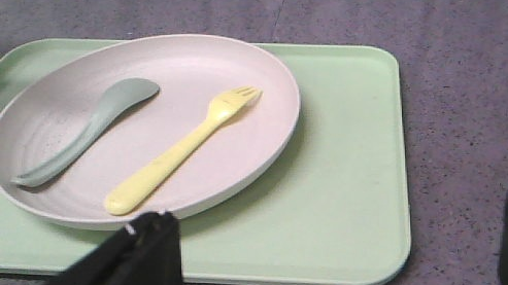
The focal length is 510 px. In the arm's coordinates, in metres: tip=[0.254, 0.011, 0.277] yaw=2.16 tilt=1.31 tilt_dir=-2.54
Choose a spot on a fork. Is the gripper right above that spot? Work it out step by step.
Fork: pixel (122, 200)
Going straight down, the gripper lands: below the picture
Gap right in the picture ~ -0.153 m
Gap up in the picture ~ 0.172 m
Picture right, in the arm's axes = (cos(yaw), sin(yaw)) = (cos(2.16), sin(2.16)) = (-0.556, 0.831)
Picture up, in the arm's axes = (-sin(yaw), cos(yaw)) = (-0.831, -0.556)
Move = gap right * picture right + gap up * picture up = -0.153 * (-0.556, 0.831) + 0.172 * (-0.831, -0.556) = (-0.058, -0.223) m
Target = tip + move = (0.254, 0.011) + (-0.058, -0.223) = (0.196, -0.212) m
Length of the move = sqrt((-0.058)**2 + (-0.223)**2) = 0.230 m
Lined up (within 0.02 m)? 0.230 >= 0.02, so no
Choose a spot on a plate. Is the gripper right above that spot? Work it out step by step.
Plate: pixel (193, 66)
Going straight down, the gripper lands: below the picture
Gap right in the picture ~ -0.135 m
Gap up in the picture ~ 0.329 m
Picture right, in the arm's axes = (cos(yaw), sin(yaw)) = (cos(2.16), sin(2.16)) = (-0.556, 0.831)
Picture up, in the arm's axes = (-sin(yaw), cos(yaw)) = (-0.831, -0.556)
Move = gap right * picture right + gap up * picture up = -0.135 * (-0.556, 0.831) + 0.329 * (-0.831, -0.556) = (-0.198, -0.295) m
Target = tip + move = (0.254, 0.011) + (-0.198, -0.295) = (0.056, -0.284) m
Length of the move = sqrt((-0.198)**2 + (-0.295)**2) = 0.355 m
Lined up (within 0.02 m)? 0.355 >= 0.02, so no
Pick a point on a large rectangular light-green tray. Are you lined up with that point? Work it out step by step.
Large rectangular light-green tray: pixel (322, 222)
Going straight down, the gripper lands: below the picture
Gap right in the picture ~ -0.016 m
Gap up in the picture ~ 0.152 m
Picture right, in the arm's axes = (cos(yaw), sin(yaw)) = (cos(2.16), sin(2.16)) = (-0.556, 0.831)
Picture up, in the arm's axes = (-sin(yaw), cos(yaw)) = (-0.831, -0.556)
Move = gap right * picture right + gap up * picture up = -0.016 * (-0.556, 0.831) + 0.152 * (-0.831, -0.556) = (-0.117, -0.098) m
Target = tip + move = (0.254, 0.011) + (-0.117, -0.098) = (0.137, -0.087) m
Length of the move = sqrt((-0.117)**2 + (-0.098)**2) = 0.153 m
Lined up (within 0.02 m)? 0.153 >= 0.02, so no
